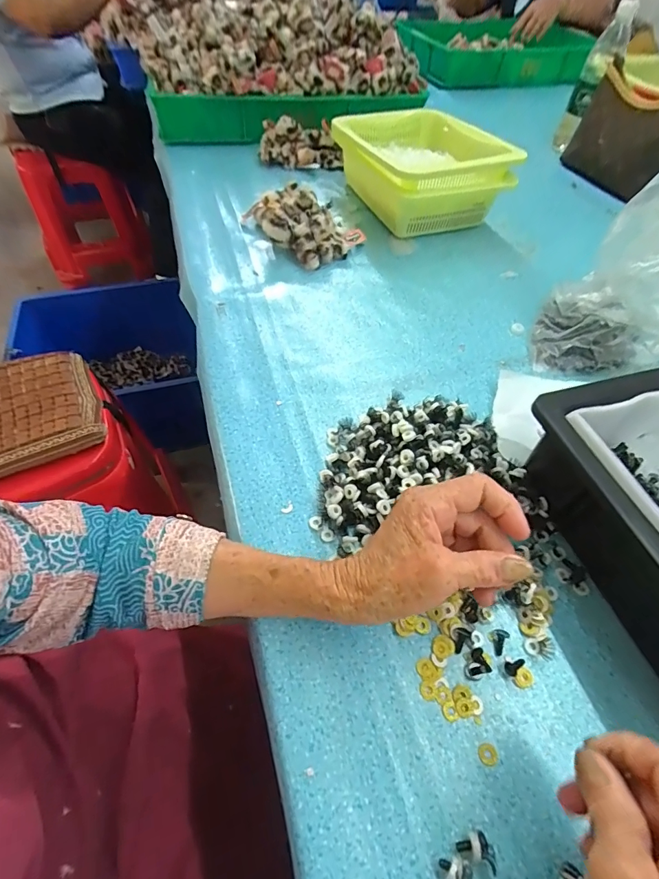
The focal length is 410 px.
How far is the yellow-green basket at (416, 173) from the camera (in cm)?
64.8
